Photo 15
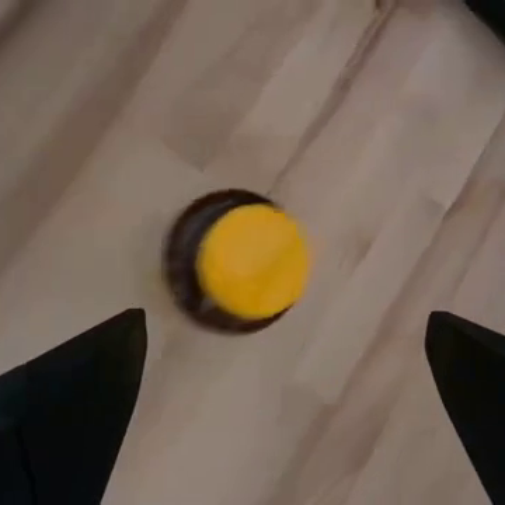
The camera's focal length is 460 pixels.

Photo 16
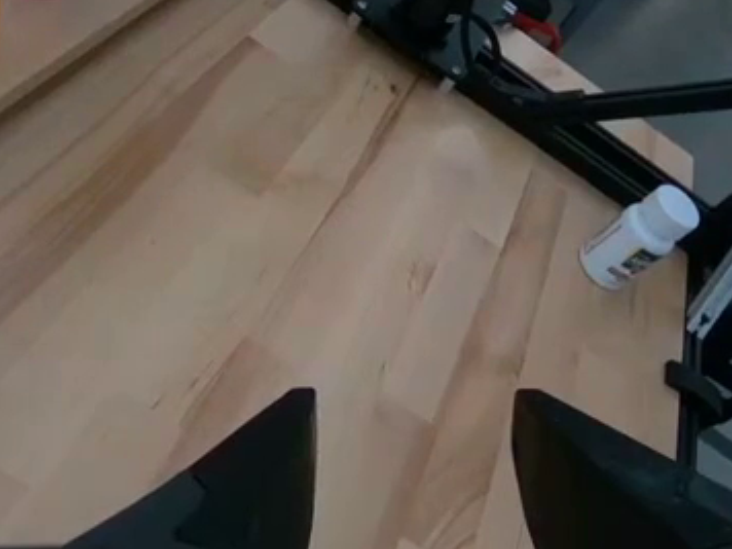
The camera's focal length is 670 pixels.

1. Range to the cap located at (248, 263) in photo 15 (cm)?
Roughly 18.3 centimetres from the viewpoint.
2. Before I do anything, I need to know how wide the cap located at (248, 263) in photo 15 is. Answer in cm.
I'd put it at 6.5 centimetres.
